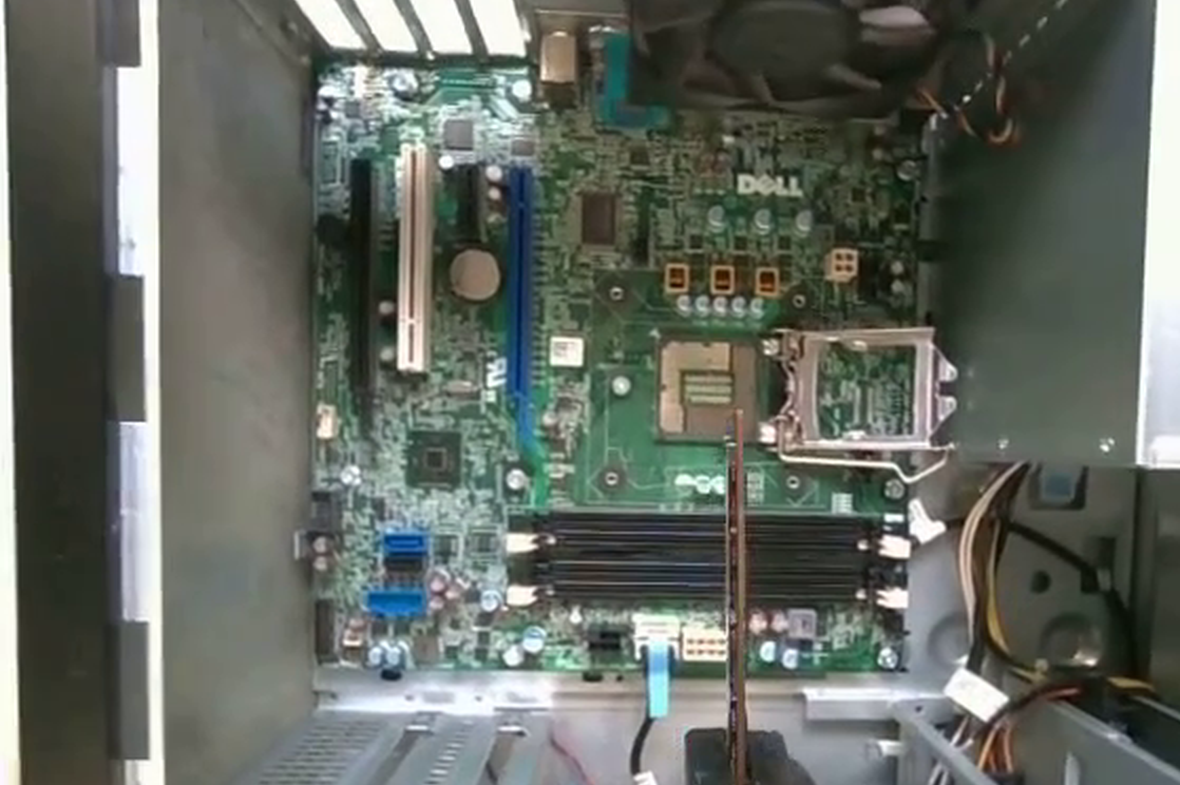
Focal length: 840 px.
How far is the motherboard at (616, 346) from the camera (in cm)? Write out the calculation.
Physical size ≈ 24.7 cm
Edge pixels: (613, 672), (619, 35)
Apparent size = √((619 − 613)² + (672 − 35)²) = 637 px
Distance from the camera = focal length × physical size ÷ apparent size = 840 × 24.7 ÷ 637 = 32.6 cm
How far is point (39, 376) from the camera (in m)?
0.175
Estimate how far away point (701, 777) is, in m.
0.142
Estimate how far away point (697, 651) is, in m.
0.341
